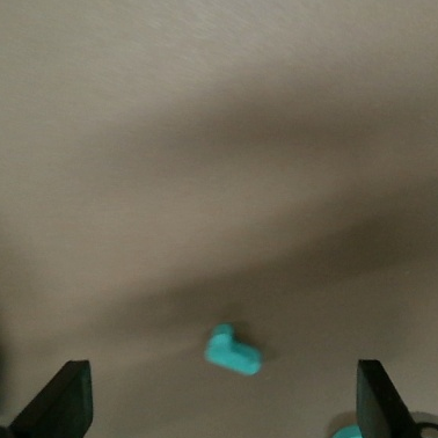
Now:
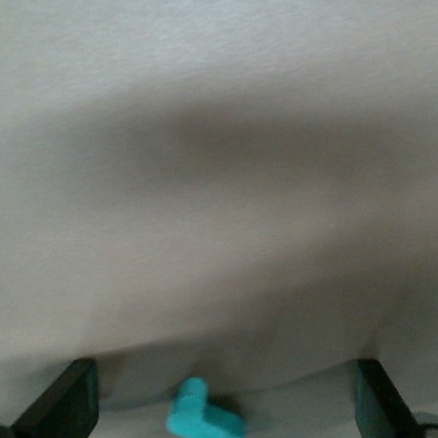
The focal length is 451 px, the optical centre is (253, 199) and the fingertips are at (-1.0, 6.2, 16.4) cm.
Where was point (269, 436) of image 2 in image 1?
[279, 362]
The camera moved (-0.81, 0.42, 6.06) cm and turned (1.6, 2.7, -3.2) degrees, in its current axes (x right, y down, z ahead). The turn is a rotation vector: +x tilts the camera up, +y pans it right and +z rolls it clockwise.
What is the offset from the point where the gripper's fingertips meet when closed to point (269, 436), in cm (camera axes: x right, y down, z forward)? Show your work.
Match in image 1: (279, 362)
Lens distortion: small
Without the rotation = (279, 362) rotated by (-1.6, -2.7, 3.2) degrees = (248, 377)
Parallax in y = 377 - 436 = -59 px
Pixels from centre = 377 - 199 = 178 px
Depth = (focal length * move down - pixels from centre * move ahead) / parallax = (451 * 0.42 - 178 * 6.06) / (-59) = (189.42 - 1078.68) / (-59) = -889.26 / (-59) = 15.1 cm
Right of the camera = (x - centre x) * depth / focal length = (269 - 253) * 15.1 / 451 = 0.5 cm
Down from the camera = (y - centre y) * depth / focal length = (436 - 199) * 15.1 / 451 = 7.9 cm
From the fingertips = (right, down, depth) - fingertips = (0.5, 7.9, 15.1) - (-1.0, 6.2, 16.4) = (1.5, 1.7, -1.3) cm
If I closed now, would that point be between the fingertips? maybe
